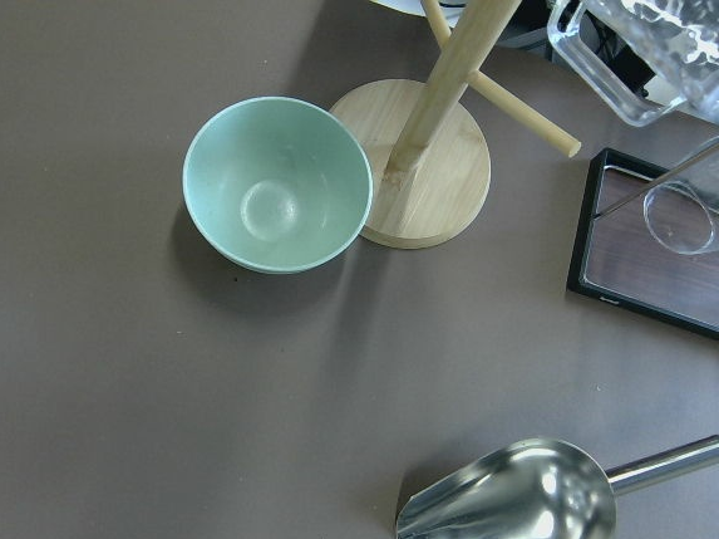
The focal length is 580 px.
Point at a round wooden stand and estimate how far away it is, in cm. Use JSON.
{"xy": [429, 171], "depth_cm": 47.7}
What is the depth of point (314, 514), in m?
0.411
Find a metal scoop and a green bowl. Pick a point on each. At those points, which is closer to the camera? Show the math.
Metal scoop: at (513, 518), depth ≈ 40.2 cm
Green bowl: at (276, 186), depth ≈ 45.9 cm
Depths: 40.2 < 45.9
Closer to the camera: metal scoop
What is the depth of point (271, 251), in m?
0.445
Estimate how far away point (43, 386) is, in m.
0.408
